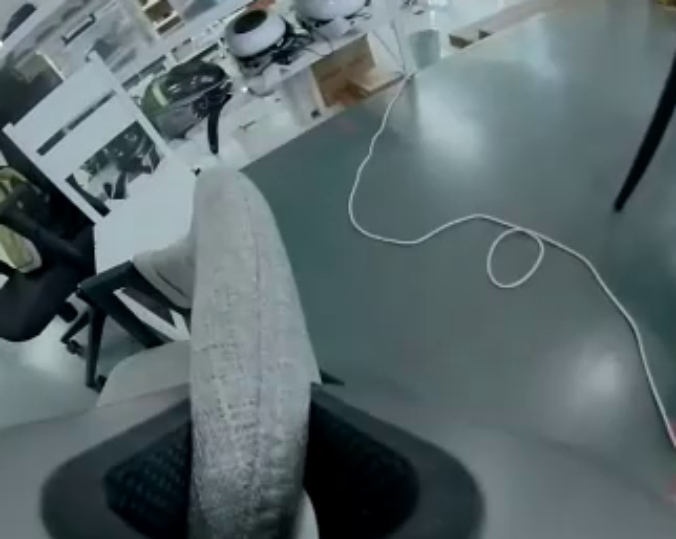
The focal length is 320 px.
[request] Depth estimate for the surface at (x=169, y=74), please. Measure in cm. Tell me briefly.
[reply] I'd say 110.1 cm.
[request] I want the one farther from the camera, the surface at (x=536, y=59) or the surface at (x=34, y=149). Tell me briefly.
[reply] The more distant is the surface at (x=536, y=59).
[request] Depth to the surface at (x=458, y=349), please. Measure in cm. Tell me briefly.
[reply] Close to 80.0 cm.
